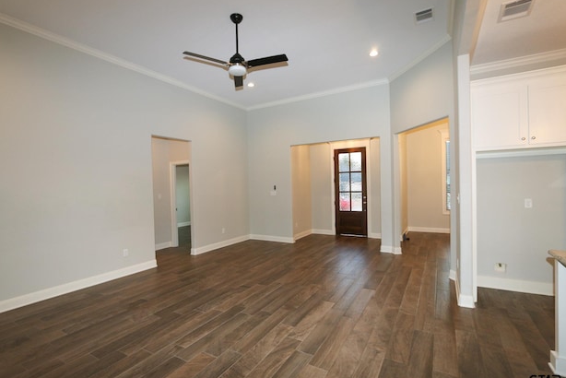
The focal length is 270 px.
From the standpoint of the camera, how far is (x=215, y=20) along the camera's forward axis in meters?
3.33

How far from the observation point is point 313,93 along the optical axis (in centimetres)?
619

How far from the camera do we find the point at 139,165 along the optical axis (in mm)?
4607

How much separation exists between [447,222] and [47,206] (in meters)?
8.57

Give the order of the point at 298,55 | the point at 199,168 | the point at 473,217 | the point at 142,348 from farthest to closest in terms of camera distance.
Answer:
the point at 199,168
the point at 298,55
the point at 473,217
the point at 142,348

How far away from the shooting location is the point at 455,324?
270 cm

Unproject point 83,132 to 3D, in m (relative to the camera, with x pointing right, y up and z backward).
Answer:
(-2.92, 0.83, -3.90)

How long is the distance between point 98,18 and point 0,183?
7.51 ft

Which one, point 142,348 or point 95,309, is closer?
point 142,348

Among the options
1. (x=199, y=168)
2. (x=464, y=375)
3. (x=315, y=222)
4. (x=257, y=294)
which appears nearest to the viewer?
(x=464, y=375)

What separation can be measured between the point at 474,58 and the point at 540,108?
88 centimetres

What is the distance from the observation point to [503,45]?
261 cm

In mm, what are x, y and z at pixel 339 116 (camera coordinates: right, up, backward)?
(1255, 1609, -5988)

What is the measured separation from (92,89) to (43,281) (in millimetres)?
2766

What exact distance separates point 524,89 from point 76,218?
581 cm

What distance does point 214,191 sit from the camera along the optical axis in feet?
20.3

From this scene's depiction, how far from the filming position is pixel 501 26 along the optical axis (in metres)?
2.33

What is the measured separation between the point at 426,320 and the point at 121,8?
4798 millimetres

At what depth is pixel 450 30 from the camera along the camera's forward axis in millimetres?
3590

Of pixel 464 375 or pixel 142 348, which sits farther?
pixel 142 348

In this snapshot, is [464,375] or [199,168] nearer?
[464,375]

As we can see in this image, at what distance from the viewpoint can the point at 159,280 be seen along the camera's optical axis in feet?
13.7

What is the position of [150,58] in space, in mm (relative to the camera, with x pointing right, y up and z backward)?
(-2133, 2102, -4302)
